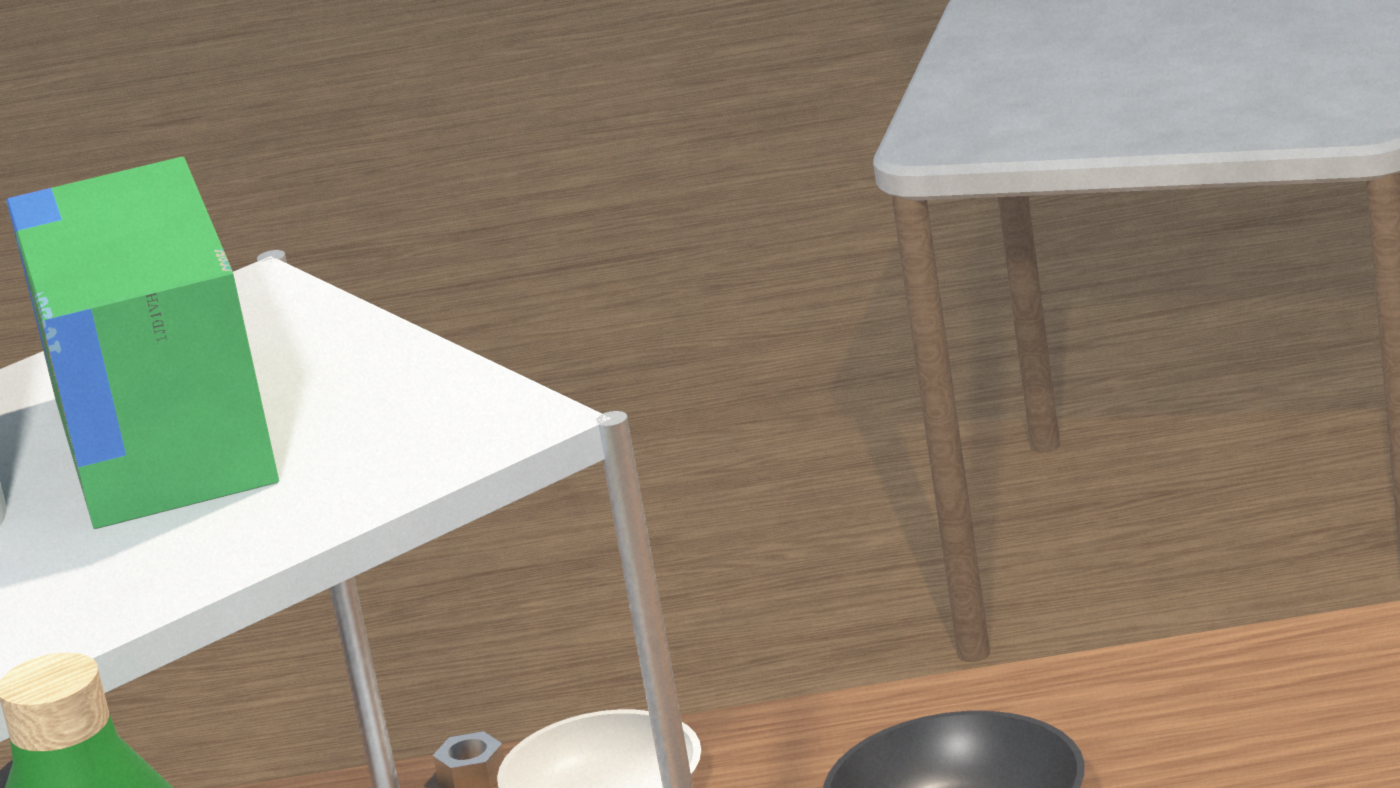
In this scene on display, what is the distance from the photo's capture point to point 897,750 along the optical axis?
1661mm

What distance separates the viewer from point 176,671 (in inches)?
144.77

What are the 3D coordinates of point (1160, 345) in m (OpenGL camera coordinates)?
(0.446, 0.047, -3.968)

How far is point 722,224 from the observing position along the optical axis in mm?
4394

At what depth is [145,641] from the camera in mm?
1312

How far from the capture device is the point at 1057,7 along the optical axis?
11.617ft

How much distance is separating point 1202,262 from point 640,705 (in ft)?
3.046

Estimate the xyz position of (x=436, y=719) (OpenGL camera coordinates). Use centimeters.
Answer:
(-22.7, -28.0, -352.7)

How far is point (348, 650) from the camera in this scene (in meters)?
1.645

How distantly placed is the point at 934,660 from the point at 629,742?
5.855ft

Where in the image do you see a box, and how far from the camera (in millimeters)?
[143,342], 1362 millimeters

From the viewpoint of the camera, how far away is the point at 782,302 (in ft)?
13.750

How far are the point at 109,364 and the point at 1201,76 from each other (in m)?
2.095

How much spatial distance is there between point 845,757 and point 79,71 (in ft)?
11.901

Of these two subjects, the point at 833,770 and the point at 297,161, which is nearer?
the point at 833,770

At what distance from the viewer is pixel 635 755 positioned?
5.631ft

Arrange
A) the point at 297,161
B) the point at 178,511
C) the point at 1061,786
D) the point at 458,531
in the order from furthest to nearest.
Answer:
the point at 297,161
the point at 458,531
the point at 1061,786
the point at 178,511

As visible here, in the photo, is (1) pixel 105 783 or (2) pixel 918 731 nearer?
(1) pixel 105 783
